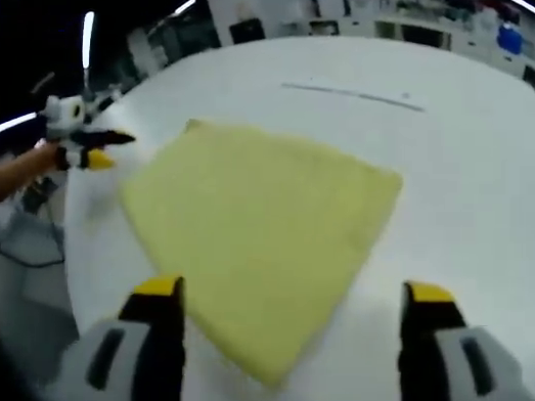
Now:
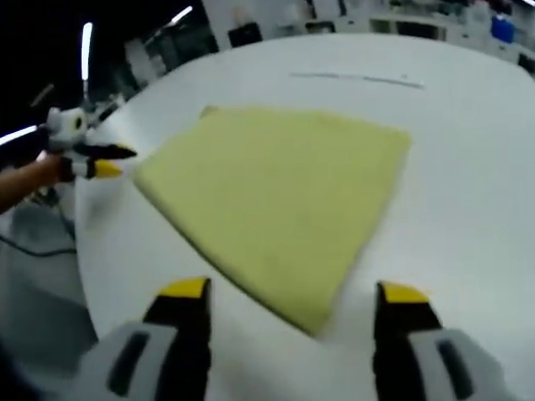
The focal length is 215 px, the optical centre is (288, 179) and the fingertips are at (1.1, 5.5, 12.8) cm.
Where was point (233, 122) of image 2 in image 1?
[215, 143]
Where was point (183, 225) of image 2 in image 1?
[157, 258]
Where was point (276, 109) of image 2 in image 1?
[261, 131]
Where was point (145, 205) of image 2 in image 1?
[124, 224]
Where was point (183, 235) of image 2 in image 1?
[156, 269]
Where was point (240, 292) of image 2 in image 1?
[210, 341]
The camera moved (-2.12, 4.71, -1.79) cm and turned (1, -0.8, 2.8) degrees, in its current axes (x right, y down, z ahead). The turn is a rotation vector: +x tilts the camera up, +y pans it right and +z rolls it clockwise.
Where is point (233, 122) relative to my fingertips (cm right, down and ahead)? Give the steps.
Same point in image 1: (215, 143)
Lens distortion: small
With the camera's turn undone = (215, 143) rotated by (-1, 0.8, -2.8) degrees = (217, 151)
Disparity in y = 151 - 122 = 29 px
Pixels from centre = 151 - 179 = -28 px
Depth = (focal length * move down - pixels from centre * move ahead) / disparity = (215 * 4.71 - (-28) * (-1.79)) / 29 = (1012.65 - 50.12) / 29 = 962.53 / 29 = 33.2 cm
Right of the camera ≈ -8.8 cm
Down from the camera ≈ -9.3 cm
From the fingertips = (right, down, depth) - fingertips = (-8.8, -9.3, 33.2) - (1.1, 5.5, 12.8) = (-9.9, -14.8, 20.4) cm
If I closed now, would that point be between the fingertips? no
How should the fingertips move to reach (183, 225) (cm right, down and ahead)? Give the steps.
Same point in image 1: (157, 258)
Lens distortion: too large to triangulate
Depth by eye ≈ 20.5 cm
Right of the camera ≈ -11.1 cm
Down from the camera ≈ 4.8 cm
From the fingertips = (right, down, depth) - fingertips = (-11.1, 4.8, 20.5) - (1.1, 5.5, 12.8) = (-12.2, -0.7, 7.7) cm
If I closed now, would that point be between the fingertips? no
